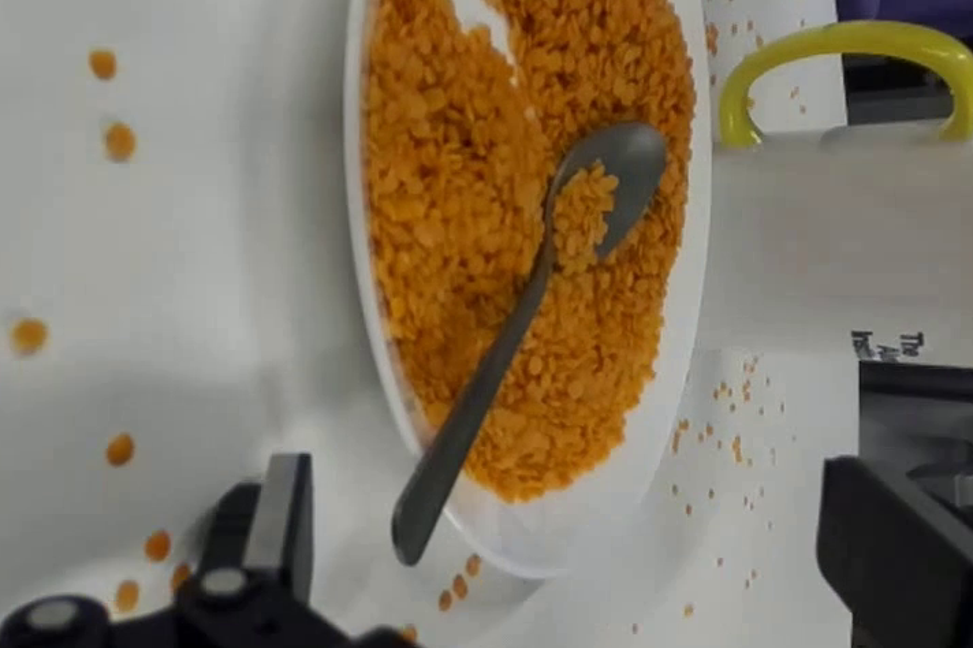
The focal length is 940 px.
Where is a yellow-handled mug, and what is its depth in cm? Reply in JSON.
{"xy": [868, 212], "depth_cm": 28.7}
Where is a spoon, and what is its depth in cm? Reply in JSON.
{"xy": [626, 144], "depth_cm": 22.8}
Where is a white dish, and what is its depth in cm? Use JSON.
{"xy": [522, 533], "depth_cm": 20.7}
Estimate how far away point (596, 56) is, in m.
0.221
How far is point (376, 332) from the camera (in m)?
0.148
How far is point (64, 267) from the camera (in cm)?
12.1
